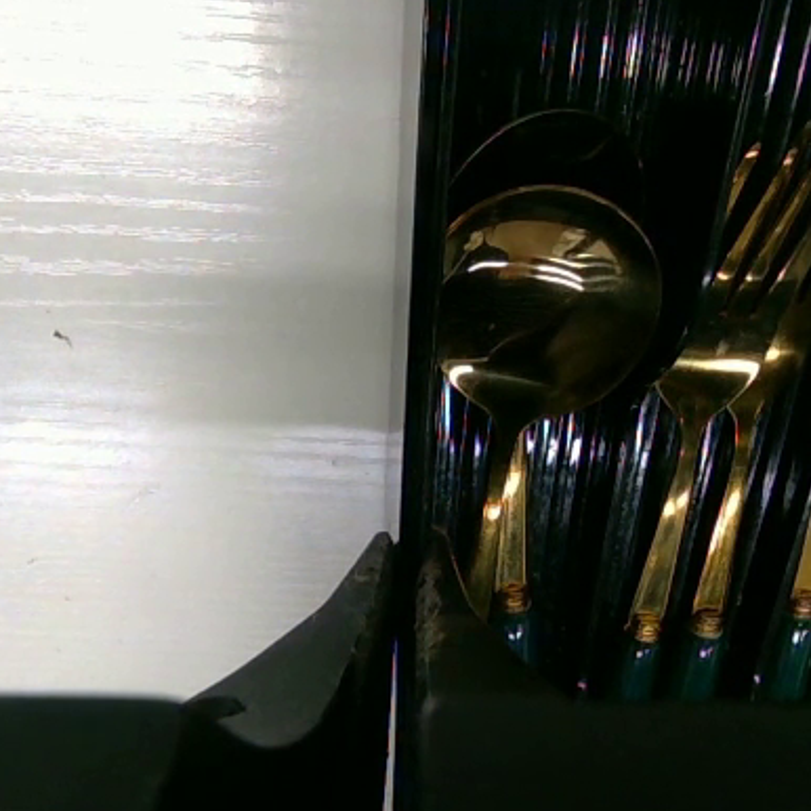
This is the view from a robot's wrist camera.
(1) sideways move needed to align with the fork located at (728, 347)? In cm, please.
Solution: right 6.3 centimeters
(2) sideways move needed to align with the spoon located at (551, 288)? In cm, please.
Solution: right 2.6 centimeters
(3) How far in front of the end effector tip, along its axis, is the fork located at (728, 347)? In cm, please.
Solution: about 3.9 centimeters
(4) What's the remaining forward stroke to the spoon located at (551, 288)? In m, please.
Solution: about 0.037 meters
